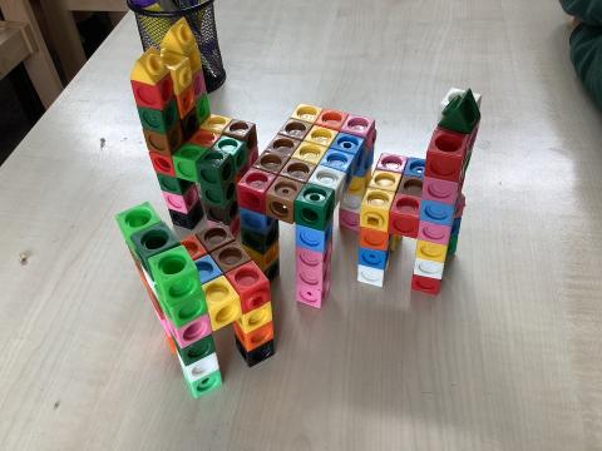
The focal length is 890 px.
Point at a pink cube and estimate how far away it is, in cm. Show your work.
Location: (191, 331)
Edge pixels: (173, 337), (210, 323)
Size in the image = √((210 − 173)² + (337 − 323)²) = 40 px
Actual size ≈ 2.3 cm
Depth = focal length × actual size ÷ size in the image = 890 × 2.3 ÷ 40 = 51.2 cm
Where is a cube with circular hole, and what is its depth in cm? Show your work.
Location: (222, 302)
Edge pixels: (217, 277), (226, 325)
Size in the image = √((226 − 217)² + (325 − 277)²) = 49 px
Actual size ≈ 2.8 cm
Depth = focal length × actual size ÷ size in the image = 890 × 2.8 ÷ 49 = 50.9 cm
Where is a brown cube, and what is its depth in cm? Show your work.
Location: (282, 199)
Edge pixels: (279, 219), (287, 178)
Size in the image = √((287 − 279)² + (219 − 178)²) = 42 px
Actual size ≈ 2.7 cm
Depth = focal length × actual size ÷ size in the image = 890 × 2.7 ÷ 42 = 57.2 cm
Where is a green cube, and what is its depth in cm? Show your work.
Location: (153, 242)
Edge pixels: (137, 254), (171, 229)
Size in the image = √((171 − 137)² + (254 − 229)²) = 42 px
Actual size ≈ 2.5 cm
Depth = focal length × actual size ÷ size in the image = 890 × 2.5 ÷ 42 = 53.0 cm
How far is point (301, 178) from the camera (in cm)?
57.3
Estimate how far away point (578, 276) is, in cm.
61.3
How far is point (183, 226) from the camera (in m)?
0.66
